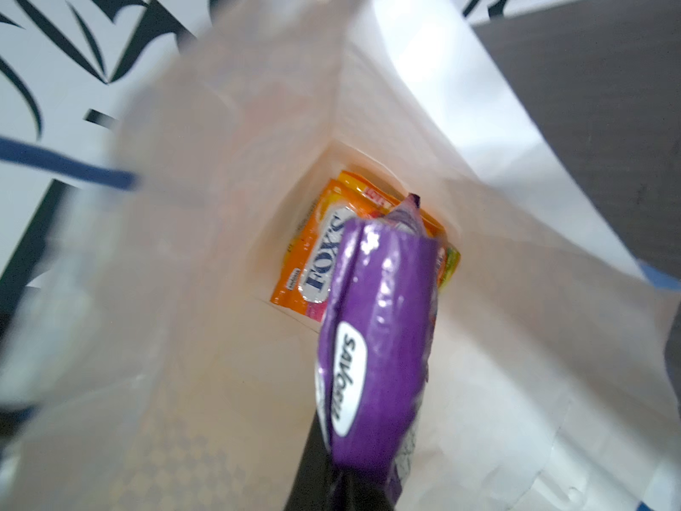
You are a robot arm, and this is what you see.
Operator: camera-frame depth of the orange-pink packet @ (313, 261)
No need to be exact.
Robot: 30 centimeters
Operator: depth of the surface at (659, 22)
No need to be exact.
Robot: 27 centimeters
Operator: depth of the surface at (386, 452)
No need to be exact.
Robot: 6 centimeters
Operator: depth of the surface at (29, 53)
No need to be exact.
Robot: 42 centimeters
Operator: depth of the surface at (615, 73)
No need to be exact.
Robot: 28 centimeters
